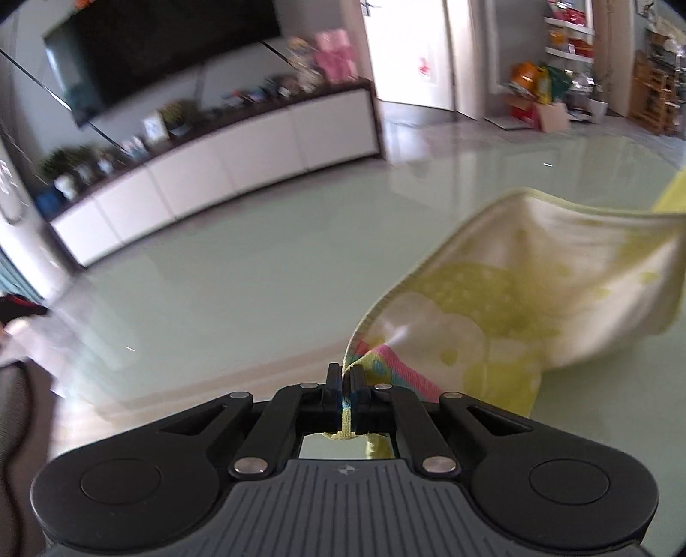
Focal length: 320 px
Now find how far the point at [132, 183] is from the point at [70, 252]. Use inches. Just about 29.2 inches.
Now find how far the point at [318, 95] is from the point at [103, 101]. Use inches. Just about 48.7 inches.
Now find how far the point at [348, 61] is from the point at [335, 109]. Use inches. Just about 12.6 inches.
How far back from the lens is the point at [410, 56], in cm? I'd say 200.6 centimetres.
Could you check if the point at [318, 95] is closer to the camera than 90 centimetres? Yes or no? No.
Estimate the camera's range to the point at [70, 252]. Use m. Around 1.513 metres.
